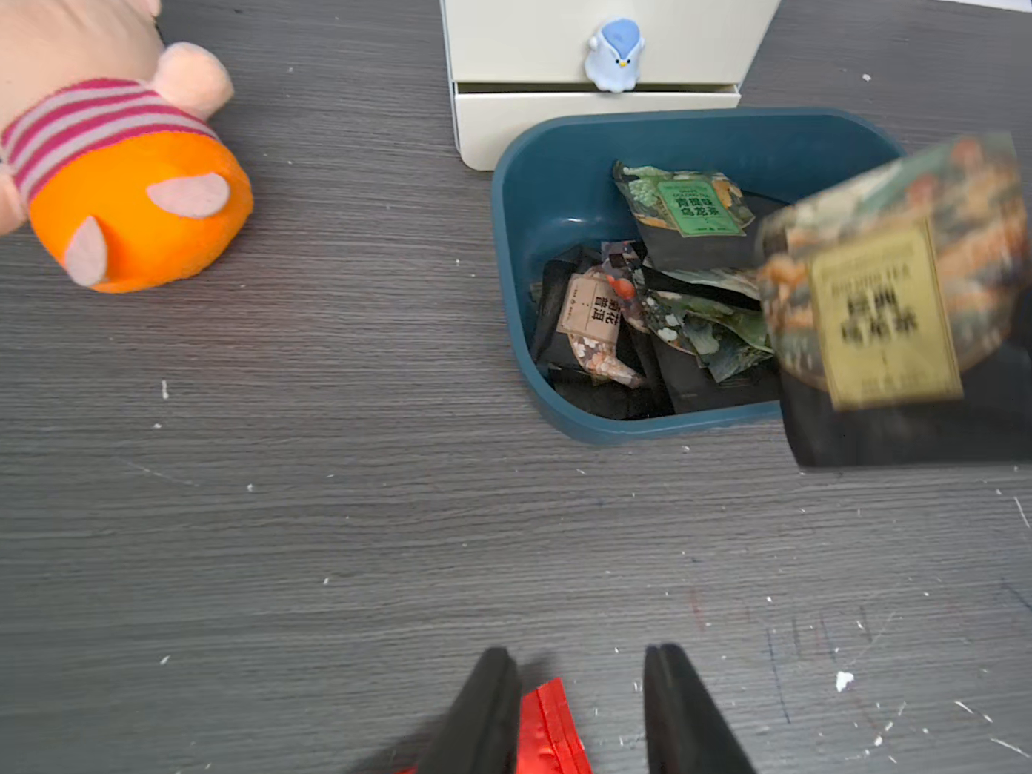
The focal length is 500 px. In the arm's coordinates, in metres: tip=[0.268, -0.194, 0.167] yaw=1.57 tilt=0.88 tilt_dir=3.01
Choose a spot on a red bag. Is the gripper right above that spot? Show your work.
Red bag: pixel (550, 766)
Where the gripper would land: (520, 646)
Error right in the picture ≈ 0.012 m
Error up in the picture ≈ -0.041 m
Picture right, in the arm's axes = (cos(yaw), sin(yaw)) = (cos(1.57), sin(1.57)) = (0.001, 1.000)
Picture up, in the arm's axes = (-sin(yaw), cos(yaw)) = (-1.000, 0.001)
Move = error right × picture right + error up × picture up = 0.012 × (0.001, 1.000) + (-0.041) × (-1.000, 0.001) = (0.041, 0.012) m
Target = tip + move = (0.268, -0.194) + (0.041, 0.012) = (0.309, -0.182) m
Distance to move = √(0.041² + 0.012²) = 0.043 m
Lined up (within 0.02 m)? 0.043 ≥ 0.02, so no
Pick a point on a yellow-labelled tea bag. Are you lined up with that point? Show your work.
Yellow-labelled tea bag: pixel (889, 306)
Where the gripper would land: (520, 646)
Error right in the picture ≈ 0.099 m
Error up in the picture ≈ 0.091 m
Picture right, in the arm's axes = (cos(yaw), sin(yaw)) = (cos(1.57), sin(1.57)) = (0.001, 1.000)
Picture up, in the arm's axes = (-sin(yaw), cos(yaw)) = (-1.000, 0.001)
Move = error right × picture right + error up × picture up = 0.099 × (0.001, 1.000) + 0.091 × (-1.000, 0.001) = (-0.091, 0.099) m
Target = tip + move = (0.268, -0.194) + (-0.091, 0.099) = (0.177, -0.095) m
Distance to move = √((-0.091)² + 0.099²) = 0.134 m
Lined up (within 0.02 m)? 0.134 ≥ 0.02, so no
